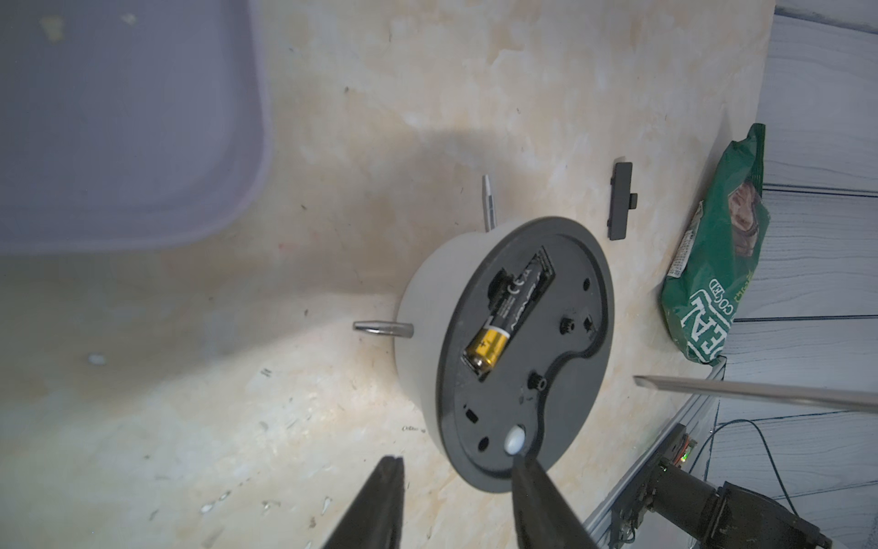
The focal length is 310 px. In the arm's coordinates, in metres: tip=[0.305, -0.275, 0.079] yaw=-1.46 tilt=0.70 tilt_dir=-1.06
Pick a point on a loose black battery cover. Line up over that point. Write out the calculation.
Loose black battery cover: at (621, 201)
Where the gripper would land: (364, 379)
Gap right in the picture ≈ 0.214 m
Gap up in the picture ≈ 0.081 m
Picture right, in the arm's axes = (cos(yaw), sin(yaw)) = (cos(-1.46), sin(-1.46)) = (0.111, -0.994)
Picture up, in the arm's axes = (-sin(yaw), cos(yaw)) = (0.994, 0.111)
Move = gap right · picture right + gap up · picture up = 0.214 · (0.111, -0.994) + 0.081 · (0.994, 0.111) = (0.104, -0.204) m
Target = tip + move = (0.305, -0.275) + (0.104, -0.204) = (0.409, -0.479) m
Length of the move = √(0.104² + (-0.204)²) = 0.229 m
Already lined up (within 0.02 m)? 0.229 ≥ 0.02, so no
